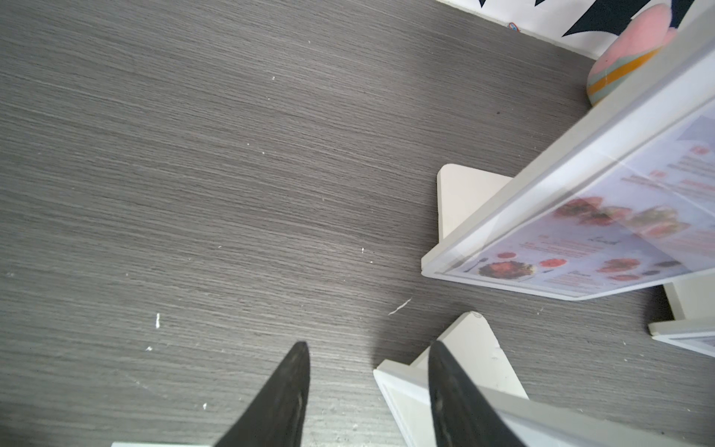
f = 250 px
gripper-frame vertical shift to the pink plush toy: 127 mm up
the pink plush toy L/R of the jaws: right
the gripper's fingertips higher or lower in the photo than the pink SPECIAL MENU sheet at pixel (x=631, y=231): lower
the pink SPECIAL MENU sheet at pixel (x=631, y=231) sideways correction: 141 mm to the right
